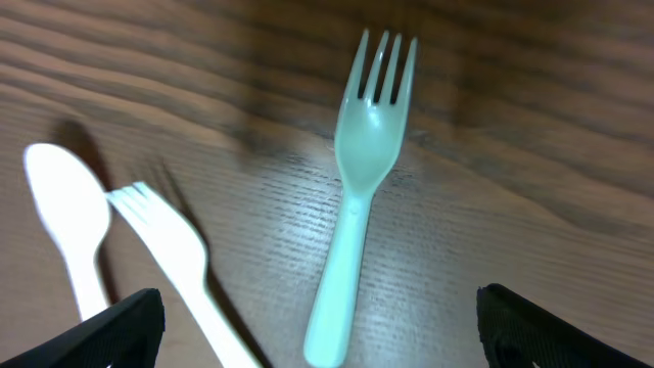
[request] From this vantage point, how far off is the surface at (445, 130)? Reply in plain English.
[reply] 13 cm or so.
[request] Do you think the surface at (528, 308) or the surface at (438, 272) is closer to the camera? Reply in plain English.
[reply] The surface at (528, 308), by the look of it.
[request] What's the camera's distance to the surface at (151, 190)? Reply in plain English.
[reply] It's roughly 15 cm from the lens.
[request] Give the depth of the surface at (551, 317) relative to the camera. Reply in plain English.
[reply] Roughly 7 cm from the viewpoint.
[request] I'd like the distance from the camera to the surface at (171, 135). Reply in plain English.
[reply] It's roughly 14 cm from the lens.
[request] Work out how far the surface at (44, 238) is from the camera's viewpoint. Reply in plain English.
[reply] Somewhere near 17 cm.
